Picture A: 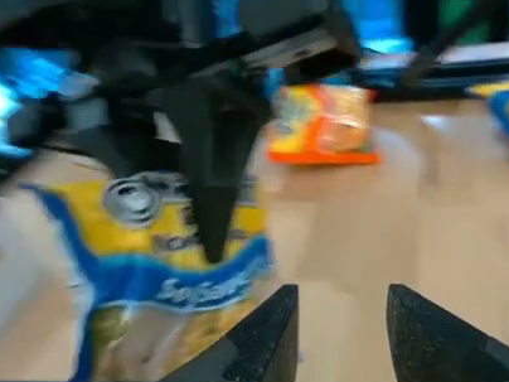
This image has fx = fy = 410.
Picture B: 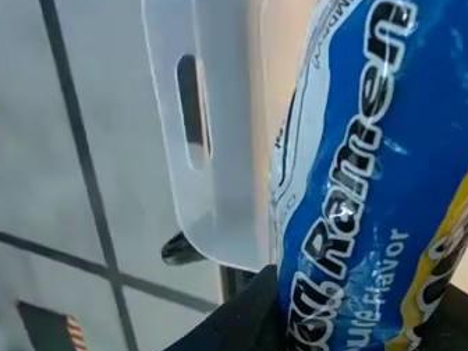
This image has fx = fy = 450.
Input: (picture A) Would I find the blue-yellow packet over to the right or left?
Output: Left.
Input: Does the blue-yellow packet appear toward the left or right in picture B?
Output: Right.
